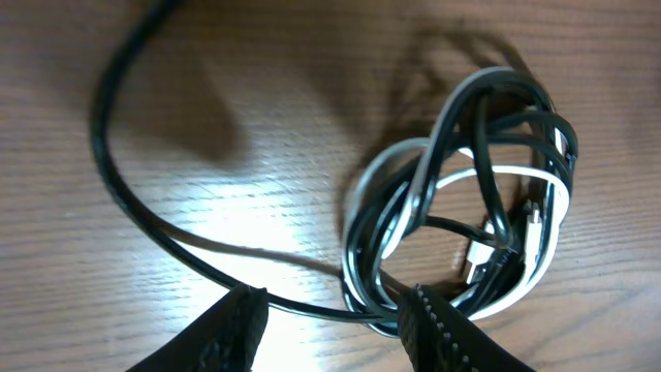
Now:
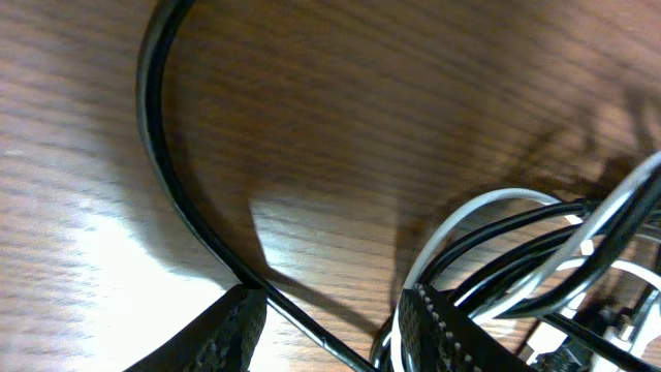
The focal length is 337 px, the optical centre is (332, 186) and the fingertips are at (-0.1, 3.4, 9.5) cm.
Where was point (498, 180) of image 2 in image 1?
[383, 133]
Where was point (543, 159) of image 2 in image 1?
[406, 107]
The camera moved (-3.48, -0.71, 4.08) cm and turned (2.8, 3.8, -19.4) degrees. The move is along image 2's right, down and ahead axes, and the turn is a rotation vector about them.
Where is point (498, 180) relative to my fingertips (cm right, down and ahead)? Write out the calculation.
In image 1: (383, 133)
Lens distortion: small
With the camera's turn undone = (383, 133) rotated by (-2.8, -3.8, 19.4) degrees = (372, 166)
Disparity in x = 372 - 498 = -126 px
Pixels from centre = 372 - 332 = 40 px
Depth = (focal length * move right - pixels from centre * move ahead) / disparity = (337 * (-3.48) - 40 * 4.08) / (-126) = (-1172.76 - 163.2) / (-126) = -1335.96 / (-126) = 10.6 cm
Right of the camera = (x - centre x) * depth / focal length = (498 - 332) * 10.6 / 337 = 5.2 cm
Down from the camera = (y - centre y) * depth / focal length = (180 - 186) * 10.6 / 337 = -0.2 cm
Offset = (right, down, depth) - fingertips = (5.2, -0.2, 10.6) - (-0.1, 3.4, 9.5) = (5.3, -3.6, 1.1) cm
Between the fingers? no
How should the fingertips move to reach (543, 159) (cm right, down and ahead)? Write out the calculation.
In image 1: (406, 107)
Lens distortion: small
With the camera's turn undone = (406, 107) rotated by (-2.8, -3.8, 19.4) degrees = (401, 149)
Disparity in x = 401 - 543 = -142 px
Pixels from centre = 401 - 332 = 69 px
Depth = (focal length * move right - pixels from centre * move ahead) / disparity = (337 * (-3.48) - 69 * 4.08) / (-142) = (-1172.76 - 281.52) / (-142) = -1454.28 / (-142) = 10.2 cm
Right of the camera = (x - centre x) * depth / focal length = (543 - 332) * 10.2 / 337 = 6.4 cm
Down from the camera = (y - centre y) * depth / focal length = (159 - 186) * 10.2 / 337 = -0.8 cm
Offset = (right, down, depth) - fingertips = (6.4, -0.8, 10.2) - (-0.1, 3.4, 9.5) = (6.5, -4.2, 0.7) cm
Between the fingers? no
